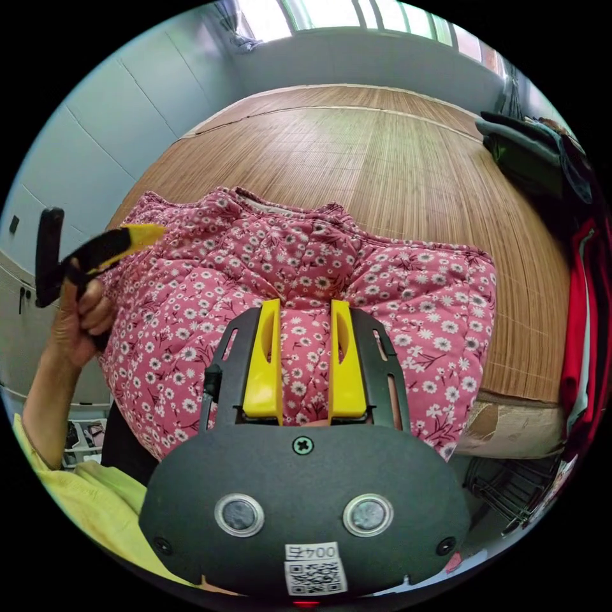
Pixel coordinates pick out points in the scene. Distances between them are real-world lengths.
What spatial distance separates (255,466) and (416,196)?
1.133 ft

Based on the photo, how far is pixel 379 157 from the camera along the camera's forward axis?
253 millimetres

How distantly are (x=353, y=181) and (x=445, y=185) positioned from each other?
17.7cm

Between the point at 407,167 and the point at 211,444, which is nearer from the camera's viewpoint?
the point at 211,444

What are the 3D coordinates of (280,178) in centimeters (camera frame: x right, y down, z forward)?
(-4.9, -24.7, 27.5)

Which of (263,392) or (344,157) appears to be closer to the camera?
(263,392)

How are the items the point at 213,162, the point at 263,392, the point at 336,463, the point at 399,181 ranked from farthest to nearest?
the point at 213,162
the point at 399,181
the point at 263,392
the point at 336,463

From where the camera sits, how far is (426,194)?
21.5 cm

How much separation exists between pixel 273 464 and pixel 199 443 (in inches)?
0.97

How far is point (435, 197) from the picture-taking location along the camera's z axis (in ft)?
0.689

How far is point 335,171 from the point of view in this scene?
10.08 inches

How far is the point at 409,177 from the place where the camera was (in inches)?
9.04

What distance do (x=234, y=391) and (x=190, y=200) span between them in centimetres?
45.1

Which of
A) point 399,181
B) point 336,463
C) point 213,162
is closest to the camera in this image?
point 336,463

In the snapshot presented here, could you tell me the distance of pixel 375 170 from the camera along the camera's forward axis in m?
0.244

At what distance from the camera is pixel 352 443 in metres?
0.044

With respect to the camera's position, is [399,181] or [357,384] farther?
[399,181]

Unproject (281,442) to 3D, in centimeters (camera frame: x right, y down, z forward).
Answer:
(-0.8, 3.9, 4.4)

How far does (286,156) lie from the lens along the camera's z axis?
0.295 meters

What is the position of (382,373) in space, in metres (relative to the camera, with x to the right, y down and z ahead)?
(0.033, 0.027, 0.071)

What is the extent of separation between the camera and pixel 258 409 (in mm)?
60

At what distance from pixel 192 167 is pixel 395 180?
1.868 ft
